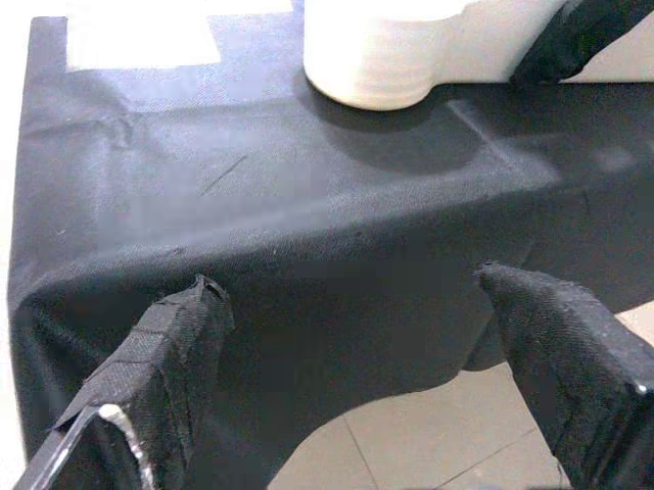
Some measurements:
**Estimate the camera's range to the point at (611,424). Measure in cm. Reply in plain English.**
The point at (611,424) lies at roughly 6.2 centimetres from the camera.

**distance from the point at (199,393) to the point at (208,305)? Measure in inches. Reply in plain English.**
The real-world distance between the point at (199,393) and the point at (208,305) is approximately 0.7 inches.

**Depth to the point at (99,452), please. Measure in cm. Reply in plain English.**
The estimated depth of the point at (99,452) from the camera is 5.9 centimetres.

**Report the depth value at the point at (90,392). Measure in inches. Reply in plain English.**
Measured from the camera, the point at (90,392) is 2.4 inches away.

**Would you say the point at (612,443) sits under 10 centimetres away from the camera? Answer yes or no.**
Yes

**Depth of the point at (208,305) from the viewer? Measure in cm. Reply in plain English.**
In camera coordinates, the point at (208,305) has a depth of 9.1 centimetres.

